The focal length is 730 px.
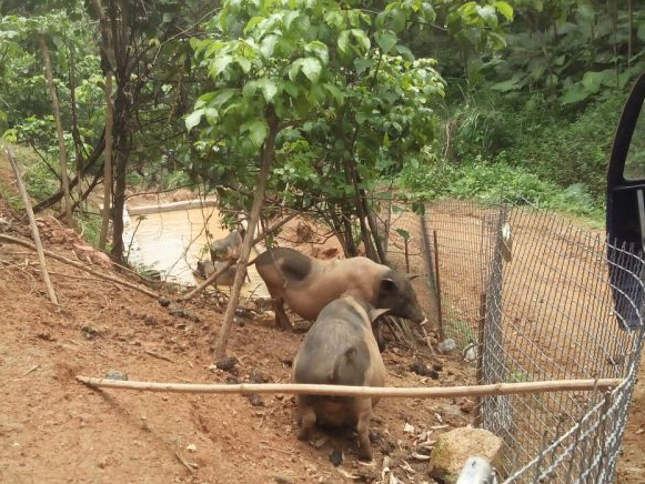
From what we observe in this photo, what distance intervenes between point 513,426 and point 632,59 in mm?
13862

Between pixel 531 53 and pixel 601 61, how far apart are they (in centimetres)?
200

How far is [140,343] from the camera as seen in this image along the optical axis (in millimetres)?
4861

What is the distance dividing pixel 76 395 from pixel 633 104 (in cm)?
429

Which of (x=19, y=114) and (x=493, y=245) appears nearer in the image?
(x=493, y=245)

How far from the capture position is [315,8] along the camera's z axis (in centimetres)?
441

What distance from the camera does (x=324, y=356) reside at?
4.45 m

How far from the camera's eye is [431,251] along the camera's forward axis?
332 inches

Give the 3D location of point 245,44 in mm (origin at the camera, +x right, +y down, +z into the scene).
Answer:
(-442, -1137, 4182)

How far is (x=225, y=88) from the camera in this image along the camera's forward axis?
464 cm

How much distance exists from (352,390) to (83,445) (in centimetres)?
129

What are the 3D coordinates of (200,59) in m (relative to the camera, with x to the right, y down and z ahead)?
(-1.11, -1.66, 6.59)

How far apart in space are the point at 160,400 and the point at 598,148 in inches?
516

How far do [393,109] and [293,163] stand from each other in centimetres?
103

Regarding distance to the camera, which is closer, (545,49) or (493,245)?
(493,245)

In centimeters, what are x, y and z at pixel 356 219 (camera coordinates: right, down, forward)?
(38, -25, 817)

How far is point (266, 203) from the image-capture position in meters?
6.96

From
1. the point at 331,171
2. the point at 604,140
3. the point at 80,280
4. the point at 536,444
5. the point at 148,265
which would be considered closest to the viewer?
the point at 536,444

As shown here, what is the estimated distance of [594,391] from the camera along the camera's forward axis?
2814 mm

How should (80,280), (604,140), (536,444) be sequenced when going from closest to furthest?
(536,444)
(80,280)
(604,140)

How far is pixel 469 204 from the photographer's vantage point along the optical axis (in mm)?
10047

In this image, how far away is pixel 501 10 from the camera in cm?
492

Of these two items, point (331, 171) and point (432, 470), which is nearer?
point (432, 470)
